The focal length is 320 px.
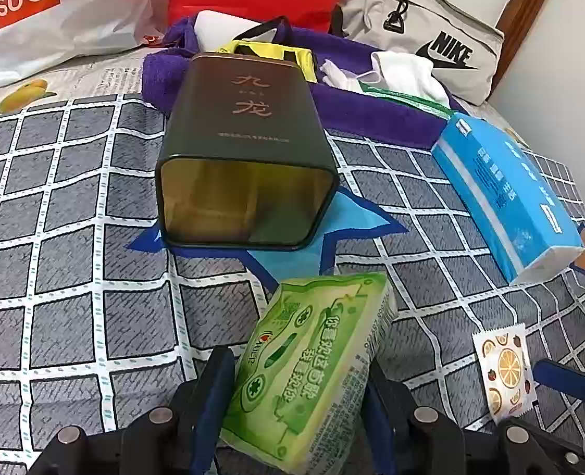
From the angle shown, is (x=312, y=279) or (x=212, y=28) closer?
(x=312, y=279)

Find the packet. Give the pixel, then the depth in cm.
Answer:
(506,370), 16.1 cm

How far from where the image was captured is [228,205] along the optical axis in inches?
5.78

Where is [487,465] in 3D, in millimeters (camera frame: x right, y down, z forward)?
(52, 57, 56)

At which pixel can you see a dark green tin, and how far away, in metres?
(244, 162), 0.126 metres

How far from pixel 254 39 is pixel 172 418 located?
0.317 meters

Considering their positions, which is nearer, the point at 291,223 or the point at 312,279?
the point at 312,279

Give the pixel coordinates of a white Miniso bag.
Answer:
[36, 3]

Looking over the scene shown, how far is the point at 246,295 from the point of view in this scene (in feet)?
0.512

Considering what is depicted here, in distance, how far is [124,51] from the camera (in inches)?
12.10

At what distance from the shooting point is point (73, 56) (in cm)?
25.9

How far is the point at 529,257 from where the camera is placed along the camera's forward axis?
7.48 inches

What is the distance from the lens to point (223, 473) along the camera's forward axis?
97 mm

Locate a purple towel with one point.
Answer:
(376,109)

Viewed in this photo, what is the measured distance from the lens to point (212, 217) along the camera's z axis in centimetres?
15.2

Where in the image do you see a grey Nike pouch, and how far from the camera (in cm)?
[426,30], 39.3 cm

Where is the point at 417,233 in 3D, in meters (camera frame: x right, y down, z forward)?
(0.088, -0.004, 0.217)

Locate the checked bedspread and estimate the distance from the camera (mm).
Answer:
(36, 275), 128 mm

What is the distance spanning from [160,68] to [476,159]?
260 mm

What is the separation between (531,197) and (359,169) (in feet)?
0.462

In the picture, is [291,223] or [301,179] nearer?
[301,179]

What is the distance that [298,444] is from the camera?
0.252 feet

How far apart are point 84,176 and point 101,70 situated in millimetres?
197
